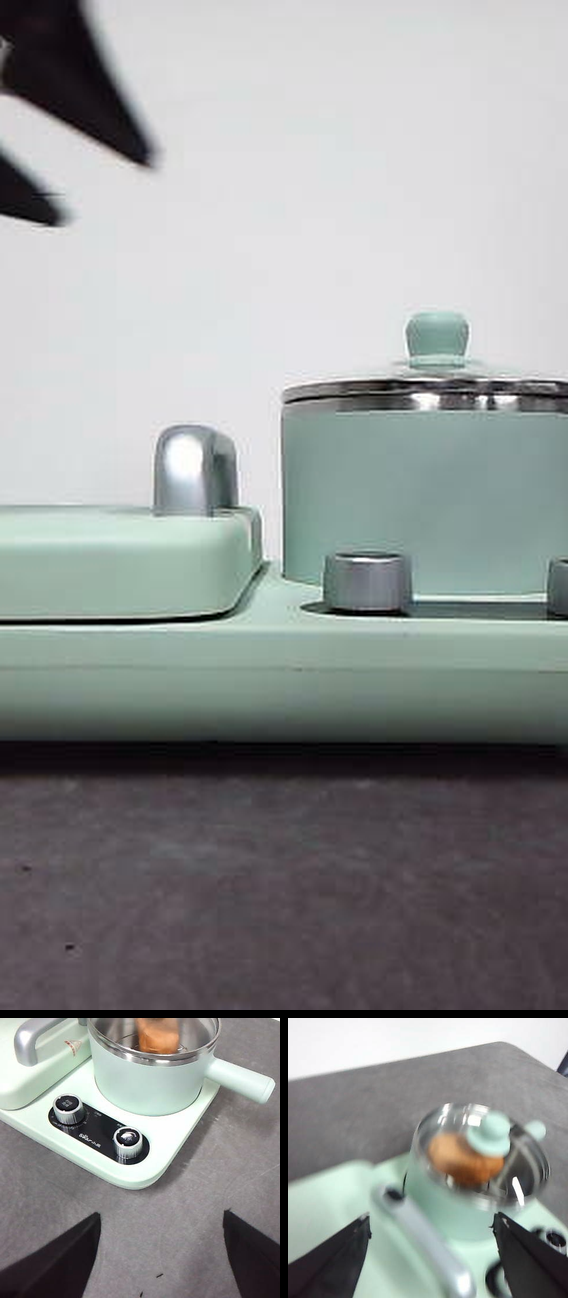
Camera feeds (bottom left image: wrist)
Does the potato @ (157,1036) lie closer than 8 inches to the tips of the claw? No.
